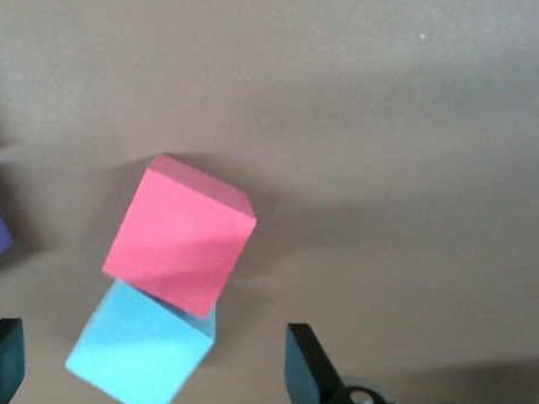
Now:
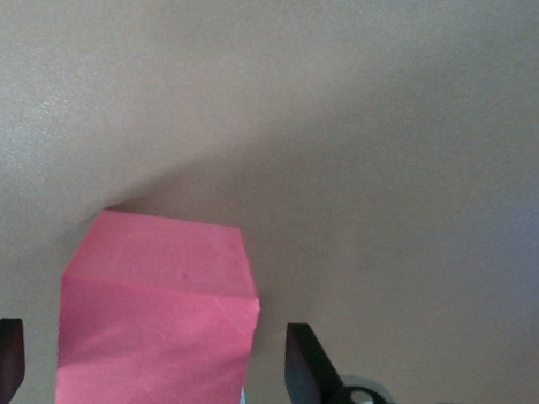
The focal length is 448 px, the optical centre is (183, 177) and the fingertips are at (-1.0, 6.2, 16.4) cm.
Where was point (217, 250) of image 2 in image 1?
[232, 194]
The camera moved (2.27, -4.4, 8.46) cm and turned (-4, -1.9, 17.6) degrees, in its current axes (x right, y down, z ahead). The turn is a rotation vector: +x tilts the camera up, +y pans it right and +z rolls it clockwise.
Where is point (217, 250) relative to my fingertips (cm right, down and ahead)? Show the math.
Match in image 1: (232, 194)
Lens distortion: small
Corrected for the turn = (232, 194) rotated by (4, 1.9, -17.6) degrees = (245, 145)
Parallax in y = 145 - 250 = -105 px
Pixels from centre = 145 - 177 = -32 px
Depth = (focal length * move down - pixels from centre * move ahead) / parallax = (448 * (-4.4) - (-32) * 8.46) / (-105) = (-1971.2 - (-270.72)) / (-105) = -1700.48 / (-105) = 16.2 cm
Right of the camera = (x - centre x) * depth / focal length = (217 - 183) * 16.2 / 448 = 1.2 cm
Down from the camera = (y - centre y) * depth / focal length = (250 - 177) * 16.2 / 448 = 2.6 cm
Offset = (right, down, depth) - fingertips = (1.2, 2.6, 16.2) - (-1.0, 6.2, 16.4) = (2.2, -3.6, -0.2) cm
Would closing now pinch that exact spot? no
